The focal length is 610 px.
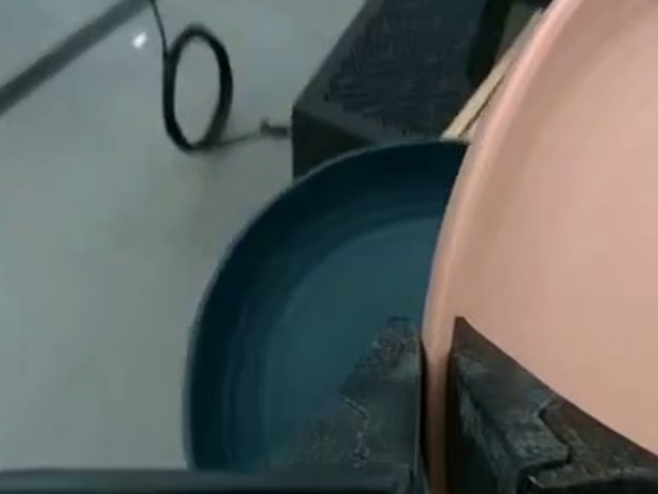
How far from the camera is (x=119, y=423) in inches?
42.43

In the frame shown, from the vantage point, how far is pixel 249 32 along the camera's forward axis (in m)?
1.605

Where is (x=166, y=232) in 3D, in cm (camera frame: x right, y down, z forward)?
(-32.7, -2.9, 127.1)

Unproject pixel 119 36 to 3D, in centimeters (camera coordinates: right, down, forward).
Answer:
(-51.9, -52.5, 156.1)

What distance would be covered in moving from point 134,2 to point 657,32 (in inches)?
67.36

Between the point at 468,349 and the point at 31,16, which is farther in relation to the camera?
the point at 31,16

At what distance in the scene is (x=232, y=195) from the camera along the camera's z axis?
1315 millimetres

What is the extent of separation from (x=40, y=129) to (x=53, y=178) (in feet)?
0.480

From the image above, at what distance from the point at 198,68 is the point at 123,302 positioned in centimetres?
58.9

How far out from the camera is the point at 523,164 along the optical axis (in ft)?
0.389

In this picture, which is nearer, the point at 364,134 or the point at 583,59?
the point at 583,59

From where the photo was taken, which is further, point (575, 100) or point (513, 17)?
point (513, 17)

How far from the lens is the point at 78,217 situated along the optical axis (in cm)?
129.2

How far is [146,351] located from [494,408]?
3.754ft

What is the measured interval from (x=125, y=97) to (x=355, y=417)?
1518 millimetres

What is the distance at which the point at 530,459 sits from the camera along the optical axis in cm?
5.9

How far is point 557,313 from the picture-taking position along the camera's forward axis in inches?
5.06

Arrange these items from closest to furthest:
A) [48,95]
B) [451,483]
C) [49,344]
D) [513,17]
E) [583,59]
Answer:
[451,483]
[583,59]
[513,17]
[49,344]
[48,95]

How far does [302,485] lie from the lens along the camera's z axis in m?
0.036

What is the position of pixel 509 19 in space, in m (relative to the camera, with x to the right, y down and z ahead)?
(0.171, -0.215, 0.564)

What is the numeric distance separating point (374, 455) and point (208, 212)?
126.1 centimetres

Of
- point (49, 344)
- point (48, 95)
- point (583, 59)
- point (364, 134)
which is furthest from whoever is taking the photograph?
point (48, 95)

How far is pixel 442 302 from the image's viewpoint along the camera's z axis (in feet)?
0.322
